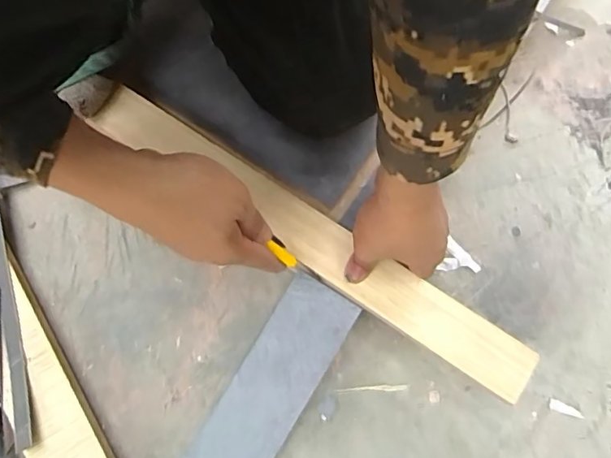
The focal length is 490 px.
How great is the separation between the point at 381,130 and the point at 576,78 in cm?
39.0

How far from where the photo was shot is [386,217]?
0.367m

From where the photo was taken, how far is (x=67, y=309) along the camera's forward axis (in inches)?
19.33

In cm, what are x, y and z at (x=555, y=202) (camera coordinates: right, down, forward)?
(27.6, -2.9, 54.3)

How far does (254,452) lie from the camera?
1.485 ft

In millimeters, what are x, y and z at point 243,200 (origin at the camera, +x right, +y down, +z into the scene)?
(-53, -24, 418)

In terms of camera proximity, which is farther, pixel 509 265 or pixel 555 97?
pixel 555 97

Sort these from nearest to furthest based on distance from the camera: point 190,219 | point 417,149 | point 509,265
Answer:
point 417,149, point 190,219, point 509,265

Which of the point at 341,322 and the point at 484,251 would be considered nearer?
the point at 341,322

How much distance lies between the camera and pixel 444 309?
43.7 cm

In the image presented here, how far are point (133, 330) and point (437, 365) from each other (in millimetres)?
305

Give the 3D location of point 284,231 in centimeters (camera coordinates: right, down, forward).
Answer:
(-2.0, 0.3, 46.0)

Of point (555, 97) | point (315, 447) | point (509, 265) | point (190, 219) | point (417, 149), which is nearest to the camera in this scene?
point (417, 149)

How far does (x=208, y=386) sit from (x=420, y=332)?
21.0 centimetres

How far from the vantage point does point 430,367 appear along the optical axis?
48.2 cm

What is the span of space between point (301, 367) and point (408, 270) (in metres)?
0.137

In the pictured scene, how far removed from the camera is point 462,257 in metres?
0.518

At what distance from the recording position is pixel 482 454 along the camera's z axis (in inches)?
18.16

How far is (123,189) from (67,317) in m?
0.186

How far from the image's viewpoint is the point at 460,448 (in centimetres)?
46.3

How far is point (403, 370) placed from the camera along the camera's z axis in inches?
19.06

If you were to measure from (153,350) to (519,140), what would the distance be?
1.522 ft
